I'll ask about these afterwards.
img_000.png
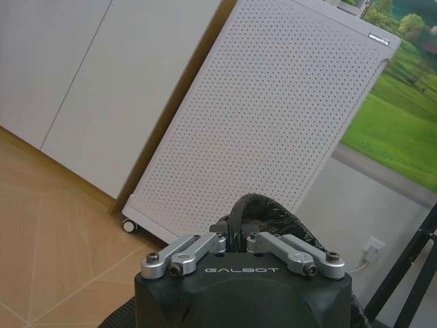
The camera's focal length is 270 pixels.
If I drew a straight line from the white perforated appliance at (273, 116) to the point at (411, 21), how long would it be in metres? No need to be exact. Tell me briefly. About 1.0 m, straight-line.
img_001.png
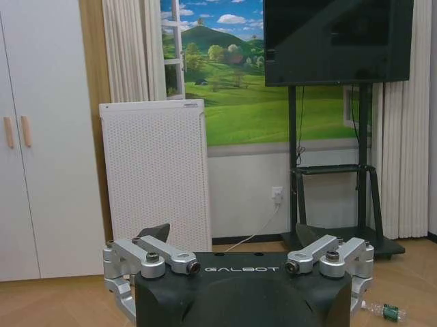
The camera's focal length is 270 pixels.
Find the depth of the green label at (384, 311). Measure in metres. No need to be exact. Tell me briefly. 1.2 m.
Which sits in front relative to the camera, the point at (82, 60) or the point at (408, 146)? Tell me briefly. The point at (82, 60) is closer to the camera.
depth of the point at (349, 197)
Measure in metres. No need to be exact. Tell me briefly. Approximately 2.1 m.
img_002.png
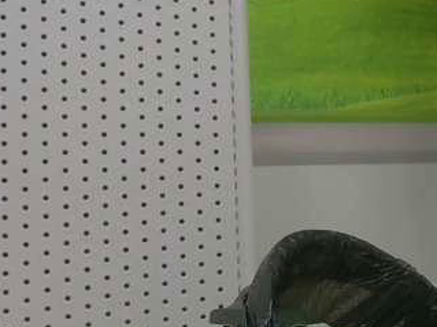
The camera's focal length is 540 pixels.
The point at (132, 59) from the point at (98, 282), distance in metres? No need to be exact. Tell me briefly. Roughly 0.2 m.
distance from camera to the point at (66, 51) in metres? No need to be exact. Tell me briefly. 0.5 m or so.
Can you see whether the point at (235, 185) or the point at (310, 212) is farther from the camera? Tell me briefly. The point at (310, 212), it's more distant.
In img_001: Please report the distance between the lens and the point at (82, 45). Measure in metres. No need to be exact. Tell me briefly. 1.4 m from the camera.
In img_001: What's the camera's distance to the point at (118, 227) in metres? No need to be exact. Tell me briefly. It's about 1.5 m away.
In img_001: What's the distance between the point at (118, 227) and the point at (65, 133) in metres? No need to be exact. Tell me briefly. About 0.6 m, straight-line.
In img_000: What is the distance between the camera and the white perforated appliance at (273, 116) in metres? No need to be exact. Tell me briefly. About 0.9 m.
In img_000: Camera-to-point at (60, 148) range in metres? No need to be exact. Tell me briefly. Looks like 1.1 m.
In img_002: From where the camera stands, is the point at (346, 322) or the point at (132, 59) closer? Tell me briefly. It looks like the point at (346, 322) is nearer.
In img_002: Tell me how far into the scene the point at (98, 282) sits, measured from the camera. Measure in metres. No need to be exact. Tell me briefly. Roughly 0.5 m from the viewpoint.
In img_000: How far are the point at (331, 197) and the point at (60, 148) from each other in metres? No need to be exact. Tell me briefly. Straight line: 1.3 m.
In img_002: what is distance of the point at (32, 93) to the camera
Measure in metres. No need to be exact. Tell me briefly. It's roughly 0.5 m from the lens.
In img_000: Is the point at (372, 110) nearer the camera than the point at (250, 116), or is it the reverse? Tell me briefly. It looks like the point at (250, 116) is nearer.
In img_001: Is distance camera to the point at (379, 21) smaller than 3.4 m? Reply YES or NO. YES
